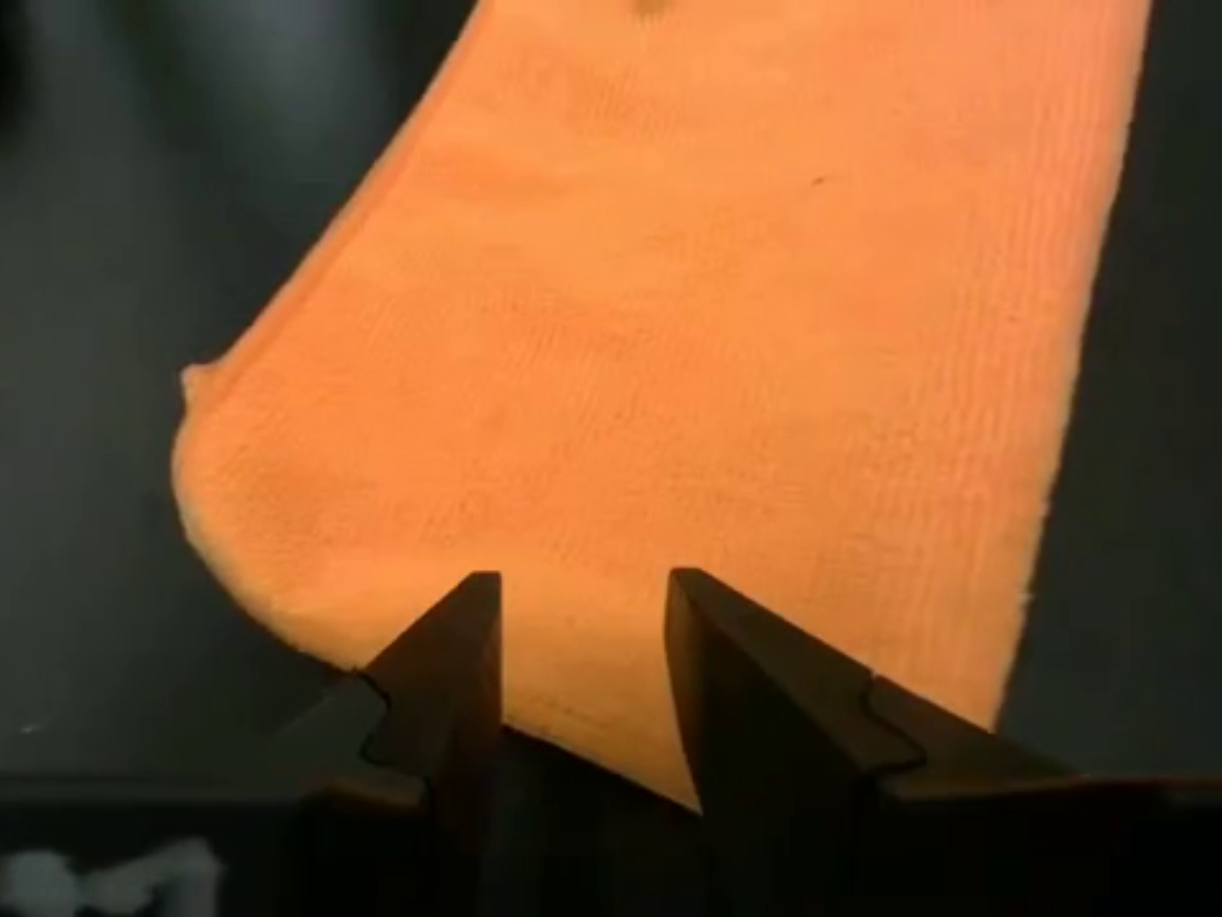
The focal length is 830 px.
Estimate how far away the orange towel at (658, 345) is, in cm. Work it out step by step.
Actual size: about 14.3 cm
Opposite edges: (300, 269), (1060, 432)
Size in the image = sqrt((1060 - 300)^2 + (432 - 269)^2) = 777 px
Distance = focal length * actual size / size in the image = 830 * 14.3 / 777 = 15.3 cm
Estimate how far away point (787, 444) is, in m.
0.136
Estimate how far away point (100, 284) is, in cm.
21.4
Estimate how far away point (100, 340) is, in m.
0.204
